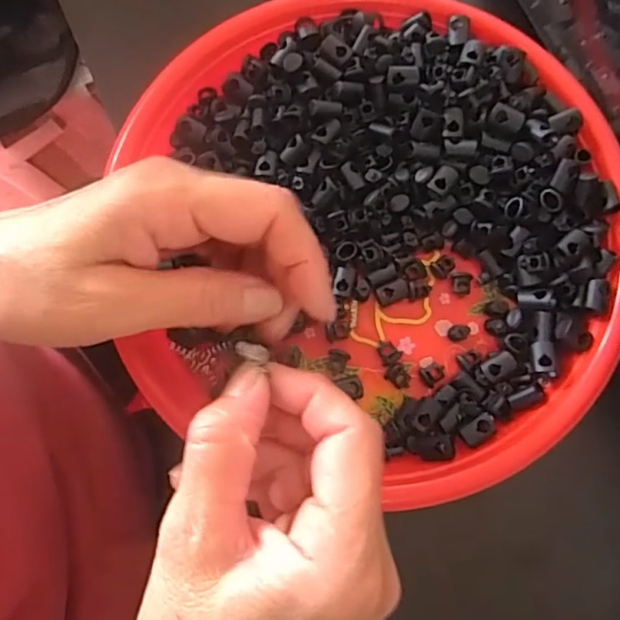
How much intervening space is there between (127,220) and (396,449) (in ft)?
0.513

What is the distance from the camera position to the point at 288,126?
0.907 ft

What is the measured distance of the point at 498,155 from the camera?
271mm

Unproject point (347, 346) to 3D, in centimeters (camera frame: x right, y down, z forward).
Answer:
(1.8, 1.7, 27.8)

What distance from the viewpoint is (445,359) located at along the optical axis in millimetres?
278

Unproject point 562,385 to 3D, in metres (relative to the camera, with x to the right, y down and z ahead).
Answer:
(0.110, 0.032, 0.257)

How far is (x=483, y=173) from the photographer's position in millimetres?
271

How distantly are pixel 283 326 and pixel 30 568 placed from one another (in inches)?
7.93

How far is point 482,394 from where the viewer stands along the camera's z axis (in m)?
0.267

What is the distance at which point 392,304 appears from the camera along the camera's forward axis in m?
0.282

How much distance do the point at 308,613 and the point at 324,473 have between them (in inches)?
1.51

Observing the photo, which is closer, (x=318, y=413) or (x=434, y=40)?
(x=318, y=413)

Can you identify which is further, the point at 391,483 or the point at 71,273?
the point at 391,483

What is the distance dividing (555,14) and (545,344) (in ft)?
0.556

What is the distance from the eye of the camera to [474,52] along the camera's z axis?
26.9cm

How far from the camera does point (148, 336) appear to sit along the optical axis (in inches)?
10.36

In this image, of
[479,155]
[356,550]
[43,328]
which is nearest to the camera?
[356,550]

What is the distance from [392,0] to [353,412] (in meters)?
0.210

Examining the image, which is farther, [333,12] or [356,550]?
[333,12]

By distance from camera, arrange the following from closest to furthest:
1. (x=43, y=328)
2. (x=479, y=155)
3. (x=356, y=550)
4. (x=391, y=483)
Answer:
(x=356, y=550) < (x=43, y=328) < (x=391, y=483) < (x=479, y=155)

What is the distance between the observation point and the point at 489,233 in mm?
274

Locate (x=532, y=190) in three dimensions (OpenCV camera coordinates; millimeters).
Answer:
(102, -55, 268)

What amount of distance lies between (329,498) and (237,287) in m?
0.077
